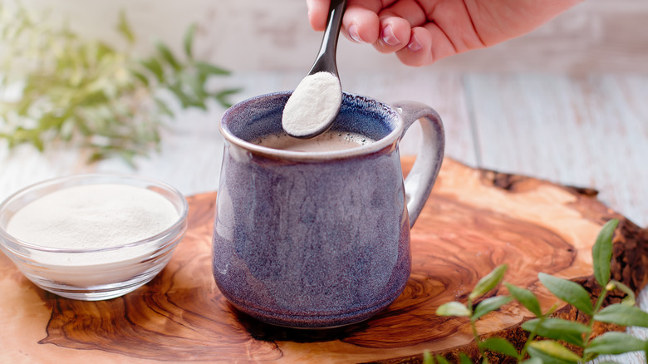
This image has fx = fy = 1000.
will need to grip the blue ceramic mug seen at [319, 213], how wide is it Approximately 4.6in.
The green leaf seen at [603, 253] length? Approximately 1.1in.
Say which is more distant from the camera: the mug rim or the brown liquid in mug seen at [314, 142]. The farther one is the brown liquid in mug.
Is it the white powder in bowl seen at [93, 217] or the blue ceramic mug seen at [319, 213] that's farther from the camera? The white powder in bowl is the more distant one.
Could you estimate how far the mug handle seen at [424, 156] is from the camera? Approximately 21.4in.
